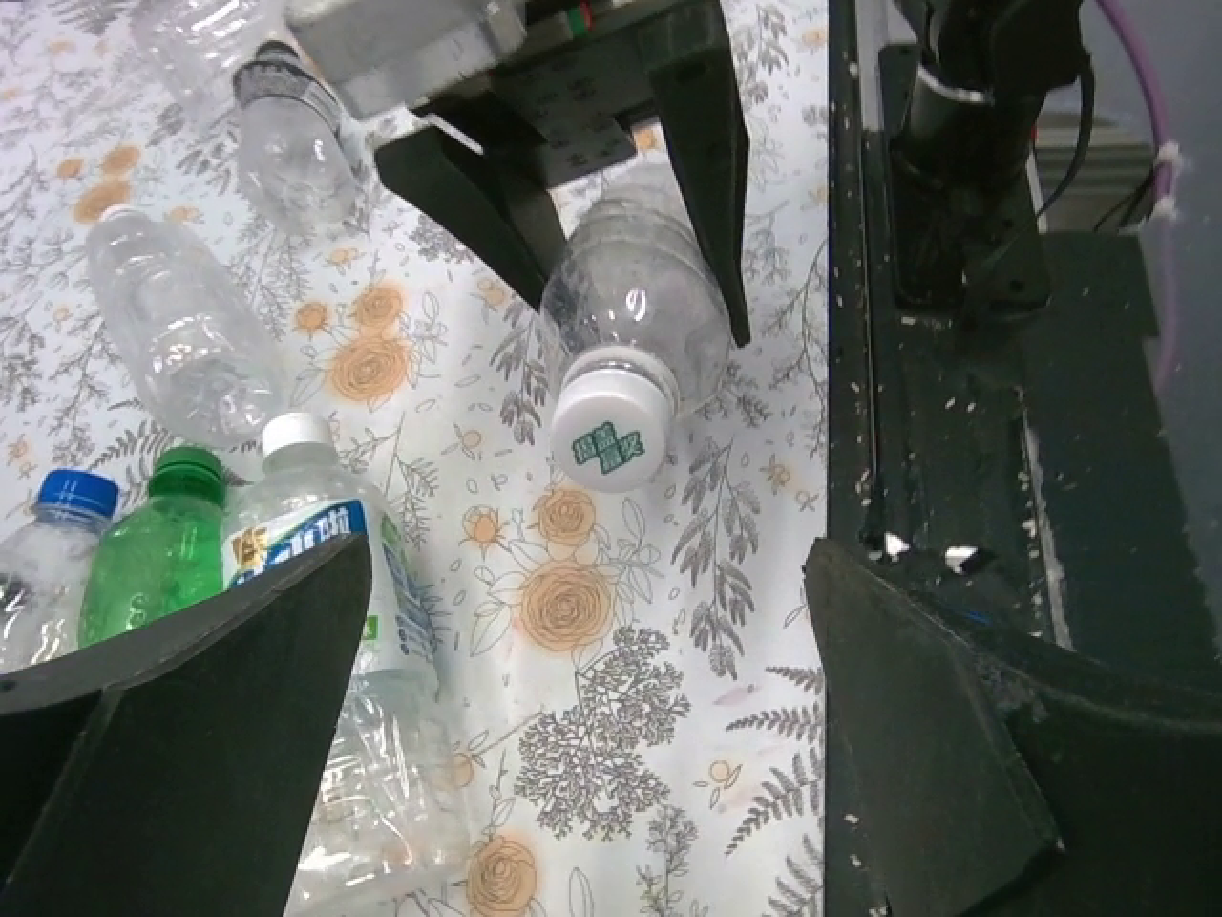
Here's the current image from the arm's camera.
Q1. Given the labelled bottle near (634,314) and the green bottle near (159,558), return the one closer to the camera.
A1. the labelled bottle

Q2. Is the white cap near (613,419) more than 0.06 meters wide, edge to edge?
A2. no

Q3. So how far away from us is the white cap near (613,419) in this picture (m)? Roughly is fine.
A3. 0.18 meters

